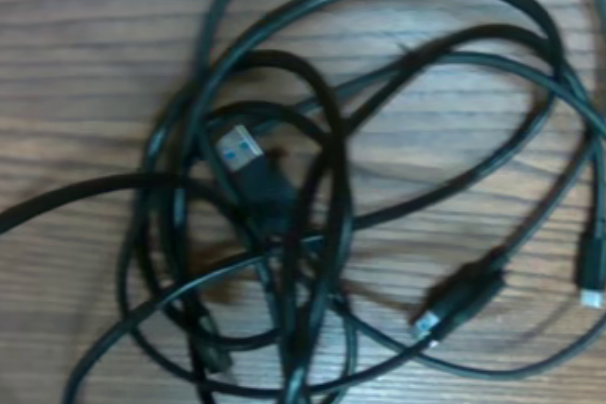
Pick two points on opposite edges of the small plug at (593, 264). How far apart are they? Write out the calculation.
True span ≈ 3.4 cm
Edges: (593, 226), (593, 307)
Span in pixels = 307 − 226 = 81 px
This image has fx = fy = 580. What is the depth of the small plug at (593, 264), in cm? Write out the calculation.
Distance from the camera = focal length × true span / span in pixels = 580 × 3.4 / 81 = 24.3 cm
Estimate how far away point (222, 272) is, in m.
0.207
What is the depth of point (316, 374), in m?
0.240
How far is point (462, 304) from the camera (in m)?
0.220
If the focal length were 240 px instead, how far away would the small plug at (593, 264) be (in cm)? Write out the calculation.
Distance from the camera = focal length × true span / span in pixels = 240 × 3.4 / 81 = 10.1 cm
